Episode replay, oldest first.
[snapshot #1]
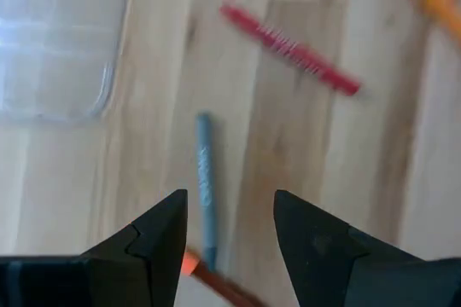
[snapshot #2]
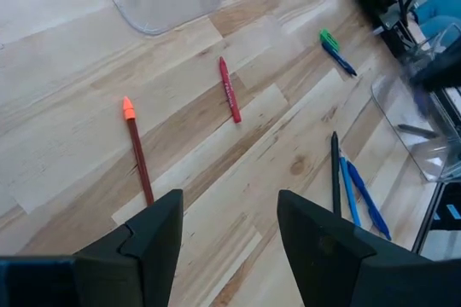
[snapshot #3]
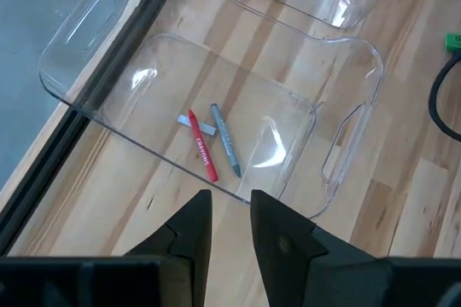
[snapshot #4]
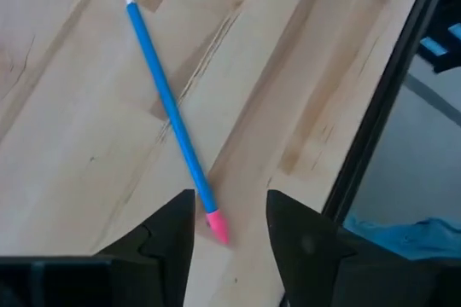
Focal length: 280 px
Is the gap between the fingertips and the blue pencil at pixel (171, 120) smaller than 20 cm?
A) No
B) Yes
B) Yes
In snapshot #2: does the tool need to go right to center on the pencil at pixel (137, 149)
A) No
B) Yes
A) No
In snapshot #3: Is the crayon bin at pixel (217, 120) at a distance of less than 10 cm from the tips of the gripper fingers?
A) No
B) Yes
A) No
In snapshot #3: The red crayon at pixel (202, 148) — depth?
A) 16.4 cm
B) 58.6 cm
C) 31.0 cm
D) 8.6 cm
C) 31.0 cm
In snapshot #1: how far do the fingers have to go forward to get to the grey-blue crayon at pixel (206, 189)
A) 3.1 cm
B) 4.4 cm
B) 4.4 cm
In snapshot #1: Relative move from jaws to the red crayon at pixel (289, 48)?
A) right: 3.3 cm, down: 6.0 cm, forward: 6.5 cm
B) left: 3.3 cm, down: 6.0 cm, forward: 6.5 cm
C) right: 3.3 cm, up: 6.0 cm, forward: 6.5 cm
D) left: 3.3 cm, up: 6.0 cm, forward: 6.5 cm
C) right: 3.3 cm, up: 6.0 cm, forward: 6.5 cm
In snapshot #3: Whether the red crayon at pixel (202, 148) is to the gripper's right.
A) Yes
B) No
B) No
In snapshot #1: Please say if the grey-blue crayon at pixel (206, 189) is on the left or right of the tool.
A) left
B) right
A) left
